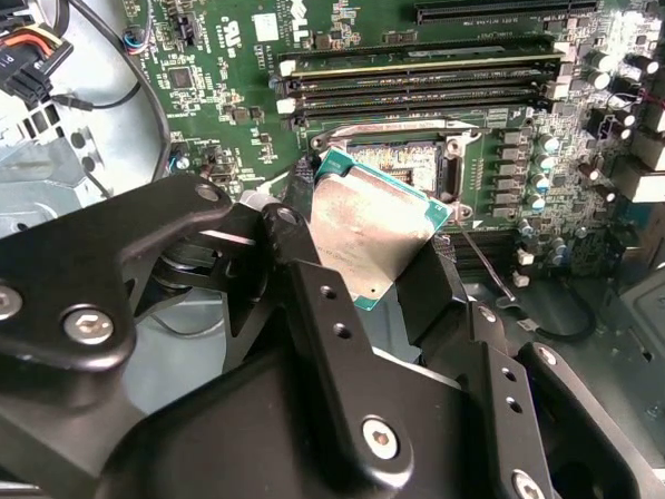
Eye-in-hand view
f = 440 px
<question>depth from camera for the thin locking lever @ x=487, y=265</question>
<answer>Maybe 12.3 in.</answer>
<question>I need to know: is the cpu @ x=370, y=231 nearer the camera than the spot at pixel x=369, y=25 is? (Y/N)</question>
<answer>Y.</answer>
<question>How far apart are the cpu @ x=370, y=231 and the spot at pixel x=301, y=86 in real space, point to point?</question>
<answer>Approximately 5.3 in.</answer>
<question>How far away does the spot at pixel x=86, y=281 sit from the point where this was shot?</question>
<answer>About 2.8 in.</answer>
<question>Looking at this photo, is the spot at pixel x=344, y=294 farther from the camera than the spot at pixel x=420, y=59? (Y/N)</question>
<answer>N.</answer>
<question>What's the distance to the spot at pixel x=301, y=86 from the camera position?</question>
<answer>Depth: 9.5 in.</answer>
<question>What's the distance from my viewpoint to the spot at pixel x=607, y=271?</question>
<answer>The depth is 12.5 in.</answer>
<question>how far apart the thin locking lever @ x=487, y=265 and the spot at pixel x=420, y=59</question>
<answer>I'd say 5.9 in.</answer>
